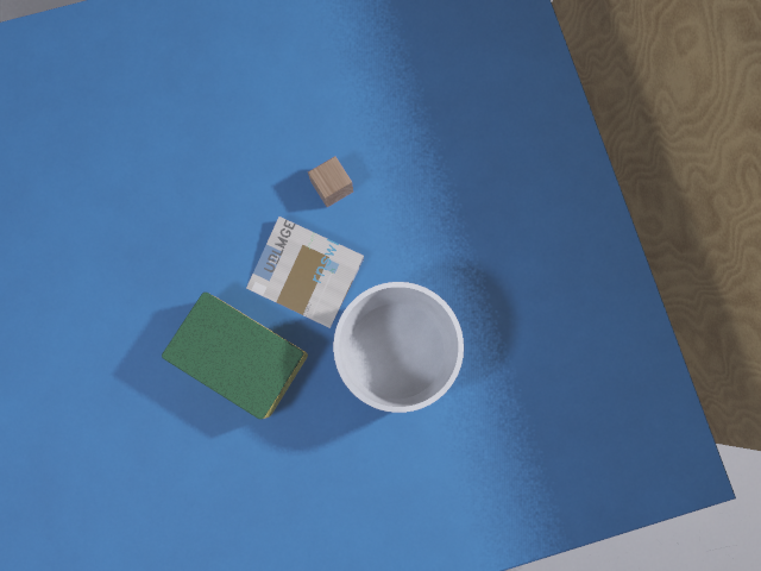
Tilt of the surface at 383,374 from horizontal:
0 deg
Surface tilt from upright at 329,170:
90 deg
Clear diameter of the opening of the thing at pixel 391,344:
95 mm
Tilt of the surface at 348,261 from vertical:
79 deg
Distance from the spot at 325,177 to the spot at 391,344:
162 mm
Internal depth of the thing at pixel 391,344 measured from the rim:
63 mm
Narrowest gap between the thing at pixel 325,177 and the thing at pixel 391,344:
100 mm
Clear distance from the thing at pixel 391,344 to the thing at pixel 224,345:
30 mm
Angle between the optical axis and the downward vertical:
10 deg
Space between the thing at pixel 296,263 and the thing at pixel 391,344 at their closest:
18 mm
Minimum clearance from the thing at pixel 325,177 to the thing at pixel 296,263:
29 mm
